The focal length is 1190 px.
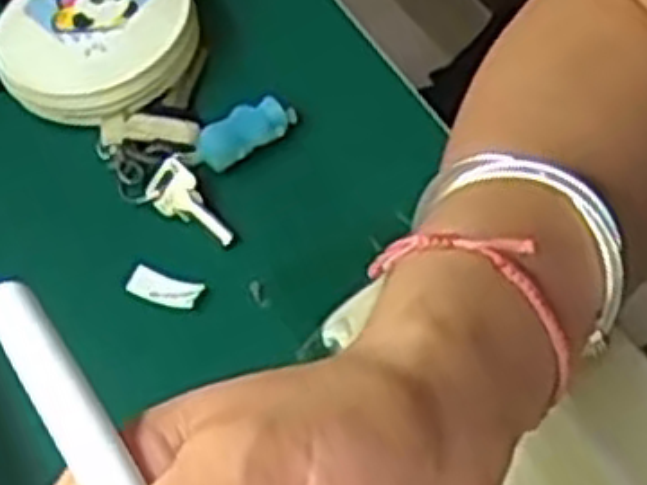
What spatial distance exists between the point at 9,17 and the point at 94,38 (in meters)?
0.041

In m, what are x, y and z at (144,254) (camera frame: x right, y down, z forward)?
(-0.062, 0.004, 0.411)

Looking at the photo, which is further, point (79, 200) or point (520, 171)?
point (79, 200)

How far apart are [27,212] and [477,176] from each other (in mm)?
185

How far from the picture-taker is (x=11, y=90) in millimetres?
466

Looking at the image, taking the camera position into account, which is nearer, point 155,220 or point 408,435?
point 408,435

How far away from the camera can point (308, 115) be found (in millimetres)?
441

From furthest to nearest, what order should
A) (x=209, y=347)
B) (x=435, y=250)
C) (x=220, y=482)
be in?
(x=209, y=347), (x=435, y=250), (x=220, y=482)

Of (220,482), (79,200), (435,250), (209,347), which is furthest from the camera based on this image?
(79,200)

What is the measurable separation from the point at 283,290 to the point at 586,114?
112mm

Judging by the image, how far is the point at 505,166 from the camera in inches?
12.74

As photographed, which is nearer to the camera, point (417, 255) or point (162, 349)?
point (417, 255)

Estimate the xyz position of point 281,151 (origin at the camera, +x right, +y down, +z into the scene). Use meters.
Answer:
(-0.015, -0.033, 0.433)

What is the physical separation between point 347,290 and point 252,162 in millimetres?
69

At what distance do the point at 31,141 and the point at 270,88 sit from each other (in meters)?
0.097

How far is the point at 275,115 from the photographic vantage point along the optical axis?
0.437 m

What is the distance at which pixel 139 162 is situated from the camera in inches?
17.03

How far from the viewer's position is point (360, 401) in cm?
22.9

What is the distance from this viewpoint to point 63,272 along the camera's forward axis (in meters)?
0.419

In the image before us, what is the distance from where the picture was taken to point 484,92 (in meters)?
0.376

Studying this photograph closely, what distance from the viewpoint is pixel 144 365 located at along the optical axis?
39.4cm

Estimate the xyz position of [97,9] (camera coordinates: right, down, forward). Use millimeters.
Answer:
(-88, -91, 459)

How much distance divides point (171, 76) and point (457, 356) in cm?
23.3
